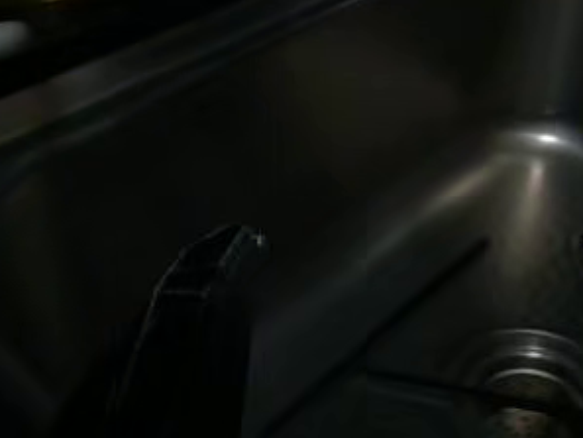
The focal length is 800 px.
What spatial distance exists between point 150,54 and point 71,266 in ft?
0.363

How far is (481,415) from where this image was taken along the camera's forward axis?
0.483 meters

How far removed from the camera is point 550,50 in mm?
588

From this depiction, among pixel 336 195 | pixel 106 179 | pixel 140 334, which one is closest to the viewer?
pixel 140 334

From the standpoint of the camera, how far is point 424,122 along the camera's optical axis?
1.854 ft

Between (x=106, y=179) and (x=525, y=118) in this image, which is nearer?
(x=106, y=179)

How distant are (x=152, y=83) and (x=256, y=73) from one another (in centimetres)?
6.3

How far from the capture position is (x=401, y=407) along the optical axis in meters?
0.486

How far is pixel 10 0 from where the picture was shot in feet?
1.348

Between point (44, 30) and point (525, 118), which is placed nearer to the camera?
point (44, 30)

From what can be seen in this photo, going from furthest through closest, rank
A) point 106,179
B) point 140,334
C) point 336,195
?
point 336,195, point 106,179, point 140,334

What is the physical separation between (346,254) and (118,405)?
473 mm

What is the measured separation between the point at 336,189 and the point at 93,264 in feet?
0.616

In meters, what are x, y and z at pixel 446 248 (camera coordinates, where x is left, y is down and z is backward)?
(-0.111, 0.021, -0.572)

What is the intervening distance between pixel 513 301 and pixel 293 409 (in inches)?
6.71

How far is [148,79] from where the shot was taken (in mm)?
401

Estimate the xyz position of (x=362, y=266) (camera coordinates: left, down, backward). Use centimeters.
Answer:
(-4.8, 3.2, -55.1)

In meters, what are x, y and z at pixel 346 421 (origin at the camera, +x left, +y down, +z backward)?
(-0.033, 0.118, -0.479)

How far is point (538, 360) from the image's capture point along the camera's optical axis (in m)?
0.509

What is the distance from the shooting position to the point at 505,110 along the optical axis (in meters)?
0.615

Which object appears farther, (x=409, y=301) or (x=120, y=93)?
(x=409, y=301)

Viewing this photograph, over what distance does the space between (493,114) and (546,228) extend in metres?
0.098

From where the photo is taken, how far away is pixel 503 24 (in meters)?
0.575
